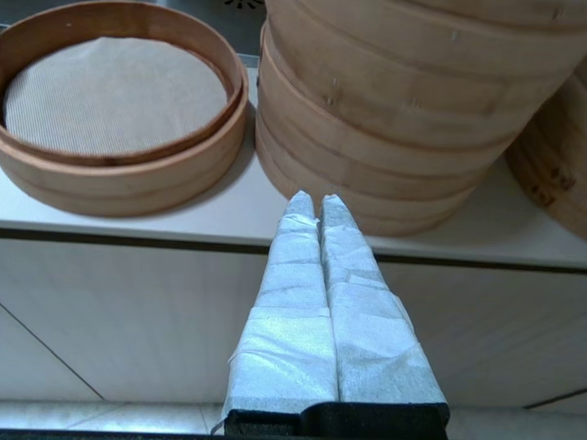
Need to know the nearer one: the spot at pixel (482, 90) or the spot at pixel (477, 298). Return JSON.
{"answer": "spot at pixel (482, 90)"}
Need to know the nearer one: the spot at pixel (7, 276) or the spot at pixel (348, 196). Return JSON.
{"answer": "spot at pixel (348, 196)"}
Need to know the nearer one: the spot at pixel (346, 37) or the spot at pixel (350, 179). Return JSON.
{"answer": "spot at pixel (346, 37)"}
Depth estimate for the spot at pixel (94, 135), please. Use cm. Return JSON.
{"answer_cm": 39.3}
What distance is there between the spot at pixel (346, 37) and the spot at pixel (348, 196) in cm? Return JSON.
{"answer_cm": 15.0}
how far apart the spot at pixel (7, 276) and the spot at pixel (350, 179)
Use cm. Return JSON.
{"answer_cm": 42.1}
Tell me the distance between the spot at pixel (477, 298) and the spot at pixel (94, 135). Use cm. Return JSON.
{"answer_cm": 49.4}
